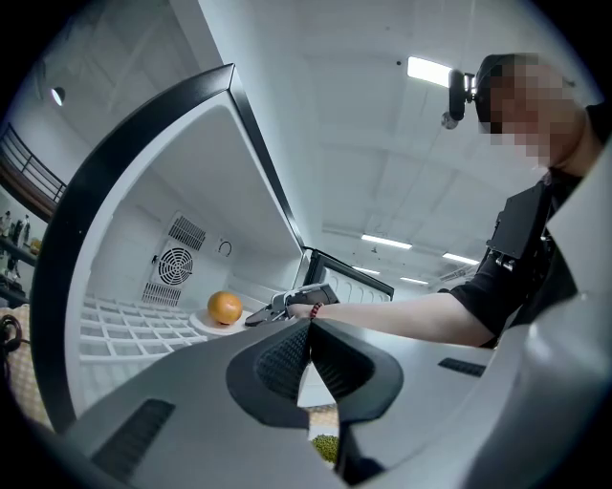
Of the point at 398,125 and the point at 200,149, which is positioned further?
the point at 398,125

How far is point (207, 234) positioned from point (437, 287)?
25.008ft

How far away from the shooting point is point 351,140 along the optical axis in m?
2.13

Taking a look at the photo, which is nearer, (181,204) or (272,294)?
(181,204)

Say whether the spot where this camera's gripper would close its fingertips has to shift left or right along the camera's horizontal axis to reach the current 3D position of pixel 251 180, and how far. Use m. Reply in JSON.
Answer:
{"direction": "left", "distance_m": 0.079}

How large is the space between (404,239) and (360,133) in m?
3.11

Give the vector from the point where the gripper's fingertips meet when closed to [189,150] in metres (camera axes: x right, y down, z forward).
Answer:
(-0.142, -0.163, 0.010)

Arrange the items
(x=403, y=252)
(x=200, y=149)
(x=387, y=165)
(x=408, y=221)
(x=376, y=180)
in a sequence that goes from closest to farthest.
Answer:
(x=200, y=149), (x=387, y=165), (x=376, y=180), (x=408, y=221), (x=403, y=252)

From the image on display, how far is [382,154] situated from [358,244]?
3021 millimetres

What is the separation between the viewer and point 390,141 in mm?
1888

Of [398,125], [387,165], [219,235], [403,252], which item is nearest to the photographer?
[219,235]

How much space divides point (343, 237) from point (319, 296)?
4.57m

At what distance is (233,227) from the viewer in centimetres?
31.4

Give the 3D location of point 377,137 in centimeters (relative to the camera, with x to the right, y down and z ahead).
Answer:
(115.4, -180.0, 191.2)

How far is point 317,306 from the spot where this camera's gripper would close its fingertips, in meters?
0.12

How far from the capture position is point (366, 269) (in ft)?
18.79

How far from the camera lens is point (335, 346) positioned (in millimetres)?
77

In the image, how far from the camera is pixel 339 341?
0.07 m

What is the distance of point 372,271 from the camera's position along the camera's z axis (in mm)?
5647

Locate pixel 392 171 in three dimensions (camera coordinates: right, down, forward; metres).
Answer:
(1.611, -1.409, 2.321)

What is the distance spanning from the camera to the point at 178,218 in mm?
236

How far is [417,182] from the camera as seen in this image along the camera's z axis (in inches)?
89.28

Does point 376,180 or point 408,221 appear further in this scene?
point 408,221

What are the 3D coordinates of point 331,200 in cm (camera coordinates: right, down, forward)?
(60.2, -114.6, 348.8)

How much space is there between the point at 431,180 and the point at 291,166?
2569 millimetres

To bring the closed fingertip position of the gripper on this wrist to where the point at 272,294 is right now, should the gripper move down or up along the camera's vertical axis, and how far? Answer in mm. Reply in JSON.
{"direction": "down", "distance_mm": 79}

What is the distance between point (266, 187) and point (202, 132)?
9.9 centimetres
